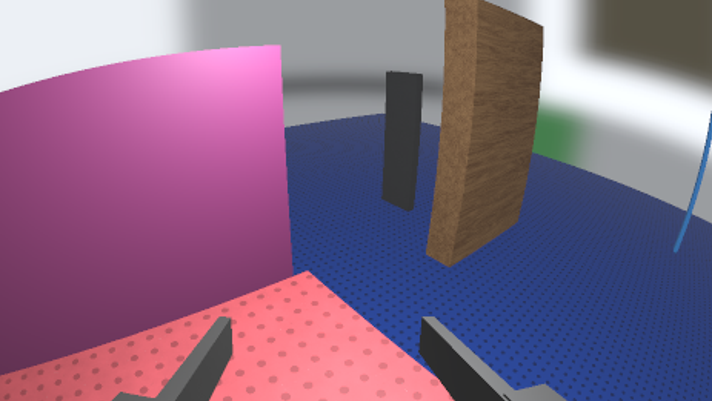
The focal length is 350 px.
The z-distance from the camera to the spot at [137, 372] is 38.2 cm.
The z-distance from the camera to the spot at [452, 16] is 142.5 cm.
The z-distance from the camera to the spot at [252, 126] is 56.6 cm.
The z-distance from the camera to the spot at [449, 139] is 165.7 cm.
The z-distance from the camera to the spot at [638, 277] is 172.4 cm.
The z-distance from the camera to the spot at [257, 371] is 42.3 cm.
